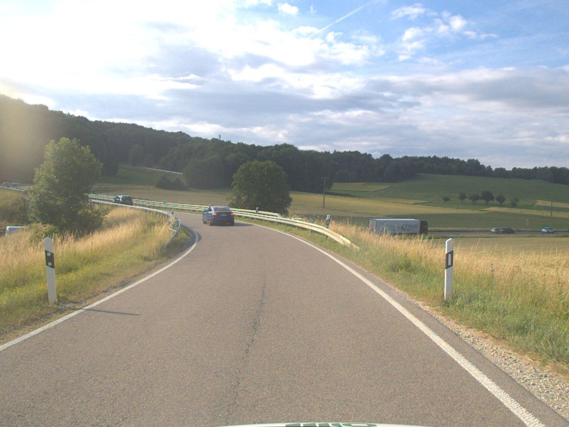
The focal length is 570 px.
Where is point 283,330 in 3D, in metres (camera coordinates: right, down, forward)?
(0.00, 1.44, 7.46)

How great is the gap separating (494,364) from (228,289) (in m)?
6.41

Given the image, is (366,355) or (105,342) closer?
(366,355)

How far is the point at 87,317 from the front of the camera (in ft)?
27.8

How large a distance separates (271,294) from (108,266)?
561cm

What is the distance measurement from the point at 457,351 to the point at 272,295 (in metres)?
4.69

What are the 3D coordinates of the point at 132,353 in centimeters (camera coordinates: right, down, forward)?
(-164, 144, 625)

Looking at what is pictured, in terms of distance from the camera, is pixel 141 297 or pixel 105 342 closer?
pixel 105 342

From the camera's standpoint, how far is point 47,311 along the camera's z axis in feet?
29.3

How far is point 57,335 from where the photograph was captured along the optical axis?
735cm

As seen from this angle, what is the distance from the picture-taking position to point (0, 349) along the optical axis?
6.55 m

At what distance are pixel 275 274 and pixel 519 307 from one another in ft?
22.1

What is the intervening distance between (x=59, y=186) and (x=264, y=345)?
41.1 metres

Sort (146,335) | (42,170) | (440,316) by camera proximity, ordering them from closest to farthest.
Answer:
(146,335), (440,316), (42,170)

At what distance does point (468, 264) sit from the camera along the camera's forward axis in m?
13.1

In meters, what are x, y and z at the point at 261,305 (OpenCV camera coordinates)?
(-0.37, 1.40, 9.20)

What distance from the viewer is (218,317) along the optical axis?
8.30m

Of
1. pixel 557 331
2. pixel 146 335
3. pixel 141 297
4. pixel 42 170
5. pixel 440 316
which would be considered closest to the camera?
pixel 557 331

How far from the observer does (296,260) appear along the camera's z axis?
17.3m

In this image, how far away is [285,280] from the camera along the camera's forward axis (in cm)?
1250

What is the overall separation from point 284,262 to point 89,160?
33.1m

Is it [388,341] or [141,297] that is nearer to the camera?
[388,341]

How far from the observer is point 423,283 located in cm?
1109
